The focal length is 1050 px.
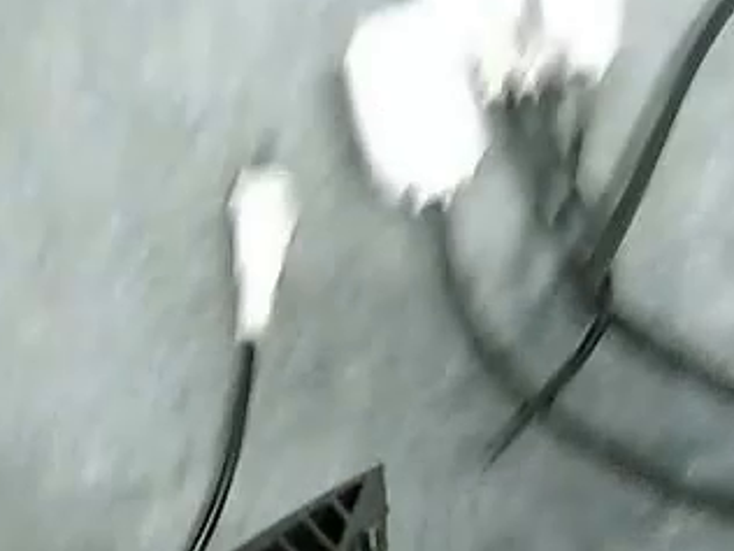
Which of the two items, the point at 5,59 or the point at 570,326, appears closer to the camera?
the point at 570,326

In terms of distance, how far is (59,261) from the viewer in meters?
0.317

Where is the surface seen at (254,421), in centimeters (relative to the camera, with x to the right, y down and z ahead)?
(-3.0, 3.8, 27.6)

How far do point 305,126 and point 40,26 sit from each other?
0.108 metres

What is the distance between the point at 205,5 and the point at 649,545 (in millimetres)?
226

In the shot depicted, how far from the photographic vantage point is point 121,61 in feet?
1.157

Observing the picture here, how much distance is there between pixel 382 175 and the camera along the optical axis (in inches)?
11.59

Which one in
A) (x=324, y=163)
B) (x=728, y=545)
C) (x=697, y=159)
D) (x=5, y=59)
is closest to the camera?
(x=728, y=545)

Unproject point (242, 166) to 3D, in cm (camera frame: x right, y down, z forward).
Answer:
(-3.7, -3.2, 32.0)

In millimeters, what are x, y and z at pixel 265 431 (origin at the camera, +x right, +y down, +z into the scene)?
(-26, 41, 274)

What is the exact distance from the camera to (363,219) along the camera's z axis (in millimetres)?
301

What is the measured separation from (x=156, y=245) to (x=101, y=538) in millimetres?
88

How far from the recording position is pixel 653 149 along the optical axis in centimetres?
28.4

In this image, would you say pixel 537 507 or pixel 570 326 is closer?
pixel 537 507

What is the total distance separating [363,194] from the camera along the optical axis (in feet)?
1.002

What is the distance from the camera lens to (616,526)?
0.239 metres

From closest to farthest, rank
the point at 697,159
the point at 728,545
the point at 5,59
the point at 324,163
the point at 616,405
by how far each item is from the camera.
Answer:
the point at 728,545 < the point at 616,405 < the point at 697,159 < the point at 324,163 < the point at 5,59

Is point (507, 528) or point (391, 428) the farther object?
point (391, 428)

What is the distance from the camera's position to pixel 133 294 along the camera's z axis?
0.306 meters

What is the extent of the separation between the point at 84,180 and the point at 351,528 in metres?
0.231

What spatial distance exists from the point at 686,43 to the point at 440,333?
115 millimetres

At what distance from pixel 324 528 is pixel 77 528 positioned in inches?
6.47

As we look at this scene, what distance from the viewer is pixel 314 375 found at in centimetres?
27.9
